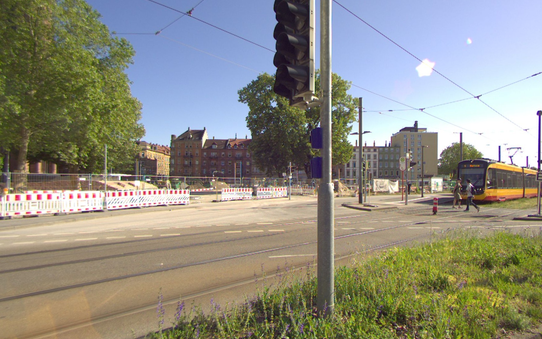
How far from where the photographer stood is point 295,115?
48.3 m

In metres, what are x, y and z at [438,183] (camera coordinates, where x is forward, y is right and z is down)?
(56.46, 30.22, 2.49)

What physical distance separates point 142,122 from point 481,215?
37956 mm

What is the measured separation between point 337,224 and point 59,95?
912 inches

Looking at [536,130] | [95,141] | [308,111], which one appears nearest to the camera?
[536,130]

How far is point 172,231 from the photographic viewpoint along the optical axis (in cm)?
953

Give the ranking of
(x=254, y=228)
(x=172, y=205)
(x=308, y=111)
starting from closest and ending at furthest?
(x=254, y=228) → (x=172, y=205) → (x=308, y=111)

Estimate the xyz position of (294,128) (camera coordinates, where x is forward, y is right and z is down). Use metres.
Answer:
(48.83, 3.66, -6.02)

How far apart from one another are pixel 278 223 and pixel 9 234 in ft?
26.1

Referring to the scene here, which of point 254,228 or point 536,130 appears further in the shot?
point 536,130

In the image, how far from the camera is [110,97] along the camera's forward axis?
28.0 meters

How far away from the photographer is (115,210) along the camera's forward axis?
16763 mm

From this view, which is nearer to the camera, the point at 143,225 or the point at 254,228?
the point at 254,228

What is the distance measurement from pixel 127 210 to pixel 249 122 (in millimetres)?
40828

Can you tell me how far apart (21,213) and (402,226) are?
683 inches

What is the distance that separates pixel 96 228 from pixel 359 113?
1796cm

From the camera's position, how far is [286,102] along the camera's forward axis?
3.35 m

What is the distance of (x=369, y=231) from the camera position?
9358 millimetres

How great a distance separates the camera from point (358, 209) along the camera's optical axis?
666 inches

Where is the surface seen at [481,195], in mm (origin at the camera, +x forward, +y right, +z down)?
(23739, 16043, 1893)

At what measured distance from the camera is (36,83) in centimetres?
3039

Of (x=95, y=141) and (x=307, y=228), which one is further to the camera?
(x=95, y=141)

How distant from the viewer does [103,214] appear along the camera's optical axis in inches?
588
